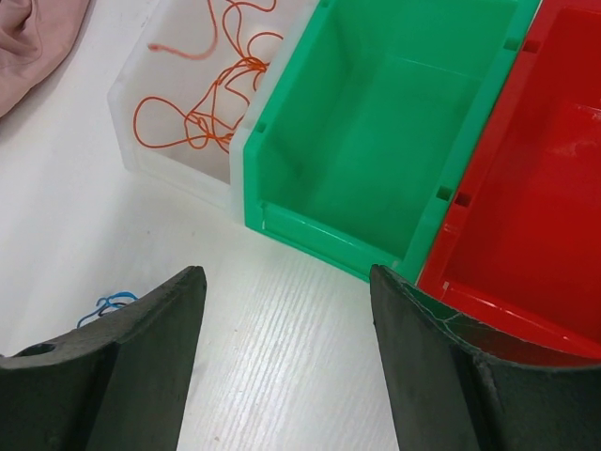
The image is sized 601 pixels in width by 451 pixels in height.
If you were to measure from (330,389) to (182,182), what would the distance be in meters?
0.18

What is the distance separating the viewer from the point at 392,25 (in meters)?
0.28

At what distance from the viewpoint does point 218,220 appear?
32.7cm

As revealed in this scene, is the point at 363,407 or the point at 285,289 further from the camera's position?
the point at 285,289

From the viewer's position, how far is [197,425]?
29.3cm

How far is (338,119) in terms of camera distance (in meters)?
0.31

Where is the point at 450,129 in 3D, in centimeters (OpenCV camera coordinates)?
(10.7, -6.9, 29.2)

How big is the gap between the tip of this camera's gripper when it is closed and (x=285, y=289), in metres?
0.15

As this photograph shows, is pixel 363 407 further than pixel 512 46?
Yes

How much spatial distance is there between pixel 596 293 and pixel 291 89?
221mm

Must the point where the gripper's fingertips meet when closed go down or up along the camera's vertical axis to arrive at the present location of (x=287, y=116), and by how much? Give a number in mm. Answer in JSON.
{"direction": "up", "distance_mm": 86}

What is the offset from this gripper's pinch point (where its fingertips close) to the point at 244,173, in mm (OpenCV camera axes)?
(-29, -50, 106)

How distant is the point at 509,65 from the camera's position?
0.21m

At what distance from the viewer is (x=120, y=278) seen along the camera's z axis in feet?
1.11

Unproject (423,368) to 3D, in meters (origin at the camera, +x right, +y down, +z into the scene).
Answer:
(0.027, 0.032, 0.090)

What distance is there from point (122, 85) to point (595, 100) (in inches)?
12.39

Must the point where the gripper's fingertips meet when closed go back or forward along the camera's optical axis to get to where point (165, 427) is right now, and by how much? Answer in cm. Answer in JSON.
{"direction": "back", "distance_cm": 4.8}

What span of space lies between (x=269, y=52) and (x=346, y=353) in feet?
0.83

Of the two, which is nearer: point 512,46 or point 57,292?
point 512,46

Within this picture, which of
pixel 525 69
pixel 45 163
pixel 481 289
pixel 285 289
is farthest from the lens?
pixel 45 163

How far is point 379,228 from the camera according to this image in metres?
0.29

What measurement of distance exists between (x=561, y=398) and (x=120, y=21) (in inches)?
18.84

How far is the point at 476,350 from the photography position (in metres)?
0.07

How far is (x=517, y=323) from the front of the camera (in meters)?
0.21

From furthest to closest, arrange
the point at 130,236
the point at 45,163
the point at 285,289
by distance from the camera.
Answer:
the point at 45,163
the point at 130,236
the point at 285,289

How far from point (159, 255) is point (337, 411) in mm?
185

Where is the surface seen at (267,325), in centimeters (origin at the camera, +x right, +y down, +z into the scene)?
(-2.5, 7.3, 29.7)
